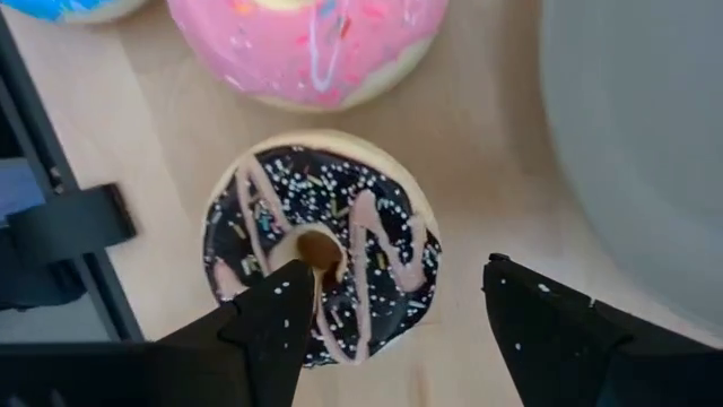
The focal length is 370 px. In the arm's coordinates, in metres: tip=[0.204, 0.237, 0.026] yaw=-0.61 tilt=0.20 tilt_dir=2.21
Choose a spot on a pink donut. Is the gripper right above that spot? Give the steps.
Pink donut: at (311, 45)
Where the gripper would land: (397, 267)
Gap right in the image ≈ -0.024 m
Gap up in the image ≈ 0.061 m
Image right, in the arm's axes = (cos(yaw), sin(yaw)) = (cos(-0.61), sin(-0.61)) = (0.820, -0.573)
Image up, in the arm's axes = (-sin(yaw), cos(yaw)) = (0.573, 0.820)
Move = gap right * image right + gap up * image up = -0.024 * (0.820, -0.573) + 0.061 * (0.573, 0.820) = (0.015, 0.064) m
Target = tip + move = (0.204, 0.237) + (0.015, 0.064) = (0.219, 0.301) m
Distance to move = sqrt(0.015^2 + 0.064^2) = 0.066 m
Lined up (within 0.02 m)? 0.066 >= 0.02, so no
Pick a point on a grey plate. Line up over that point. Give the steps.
Grey plate: at (644, 135)
Where the gripper would land: (397, 267)
Gap right in the image ≈ 0.072 m
Gap up in the image ≈ 0.038 m
Image right, in the arm's axes = (cos(yaw), sin(yaw)) = (cos(-0.61), sin(-0.61)) = (0.820, -0.573)
Image up, in the arm's axes = (-sin(yaw), cos(yaw)) = (0.573, 0.820)
Move = gap right * image right + gap up * image up = 0.072 * (0.820, -0.573) + 0.038 * (0.573, 0.820) = (0.081, -0.010) m
Target = tip + move = (0.204, 0.237) + (0.081, -0.010) = (0.285, 0.227) m
Distance to move = sqrt(0.081^2 + (-0.010)^2) = 0.082 m
Lined up to begin with (within 0.02 m)? 0.082 >= 0.02, so no
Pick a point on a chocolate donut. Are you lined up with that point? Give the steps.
Chocolate donut: at (322, 244)
Where the gripper would land: (397, 267)
Gap right in the image ≈ -0.025 m
Gap up in the image ≈ 0.002 m
Image right, in the arm's axes = (cos(yaw), sin(yaw)) = (cos(-0.61), sin(-0.61)) = (0.820, -0.573)
Image up, in the arm's axes = (-sin(yaw), cos(yaw)) = (0.573, 0.820)
Move = gap right * image right + gap up * image up = -0.025 * (0.820, -0.573) + 0.002 * (0.573, 0.820) = (-0.019, 0.016) m
Target = tip + move = (0.204, 0.237) + (-0.019, 0.016) = (0.185, 0.253) m
Distance to move = sqrt((-0.019)^2 + 0.016^2) = 0.025 m
Lined up (within 0.02 m)? 0.025 >= 0.02, so no
